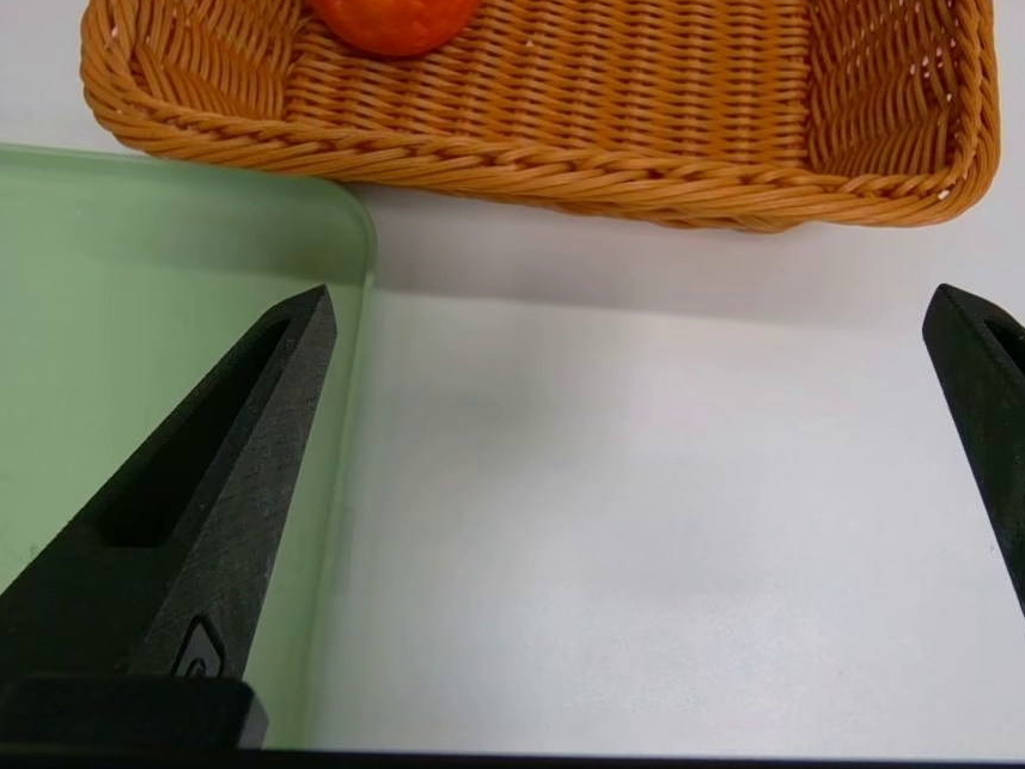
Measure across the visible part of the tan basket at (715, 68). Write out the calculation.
Physical size ≈ 29.5 cm
Edge pixels: (81, 69), (994, 69)
Size in pixels = 994 - 81 = 913 px
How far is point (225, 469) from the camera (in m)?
0.081
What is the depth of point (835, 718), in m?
0.284
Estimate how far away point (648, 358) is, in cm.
32.1
